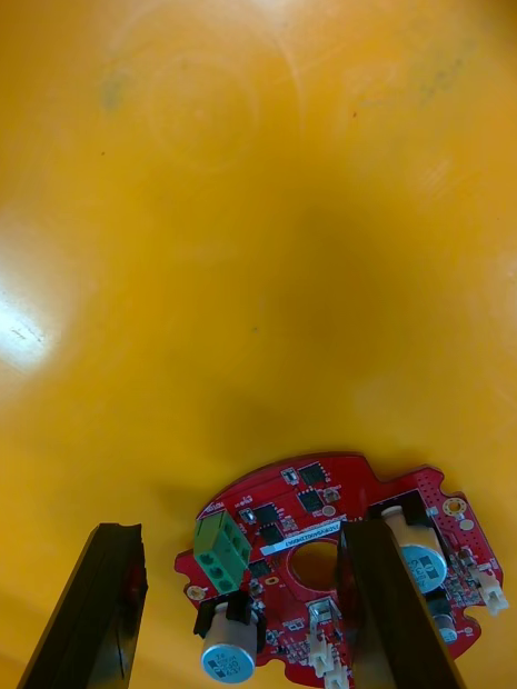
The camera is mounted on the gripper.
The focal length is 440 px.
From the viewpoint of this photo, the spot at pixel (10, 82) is 8.1 cm away.
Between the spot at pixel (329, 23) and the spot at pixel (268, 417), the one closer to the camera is the spot at pixel (329, 23).
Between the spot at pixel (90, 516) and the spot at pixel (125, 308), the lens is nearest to the spot at pixel (125, 308).
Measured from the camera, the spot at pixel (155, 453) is 12.2 cm away.
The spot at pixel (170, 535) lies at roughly 13.7 cm from the camera.
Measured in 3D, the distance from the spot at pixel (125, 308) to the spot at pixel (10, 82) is 5.0 cm.
